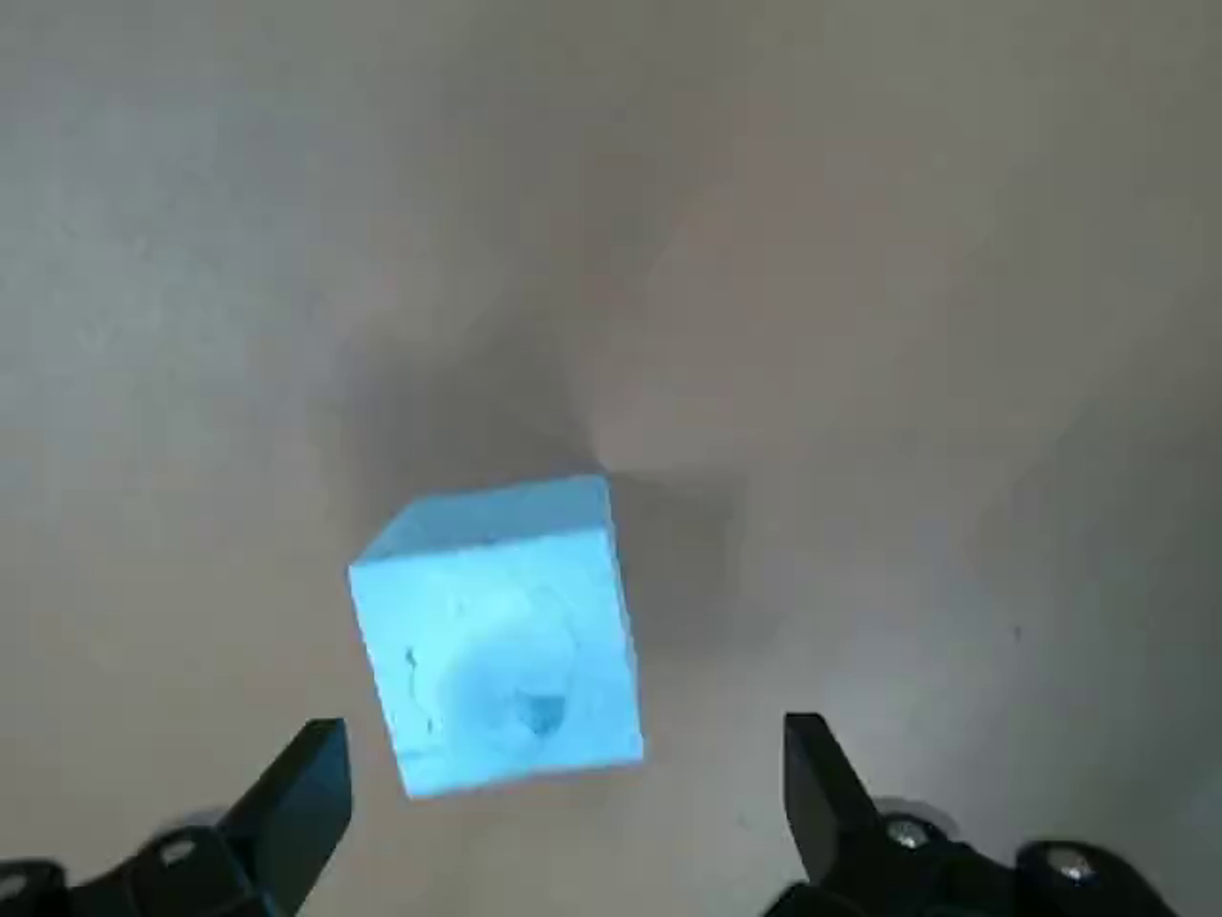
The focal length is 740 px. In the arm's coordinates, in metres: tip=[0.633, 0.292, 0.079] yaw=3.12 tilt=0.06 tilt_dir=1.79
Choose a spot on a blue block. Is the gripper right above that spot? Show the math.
Blue block: at (485, 593)
Spot straight below the gripper: (575, 686)
Gap right in the picture ≈ -0.020 m
Gap up in the picture ≈ 0.023 m
Picture right, in the arm's axes = (cos(yaw), sin(yaw)) = (cos(3.12), sin(3.12)) = (-1.000, 0.022)
Picture up, in the arm's axes = (-sin(yaw), cos(yaw)) = (-0.022, -1.000)
Move = gap right * picture right + gap up * picture up = -0.020 * (-1.000, 0.022) + 0.023 * (-0.022, -1.000) = (0.019, -0.023) m
Goal = tip + move = (0.633, 0.292) + (0.019, -0.023) = (0.652, 0.269) m
Distance to move = sqrt(0.019^2 + (-0.023)^2) = 0.030 m
Lined up (within 0.02 m)? 0.030 >= 0.02, so no
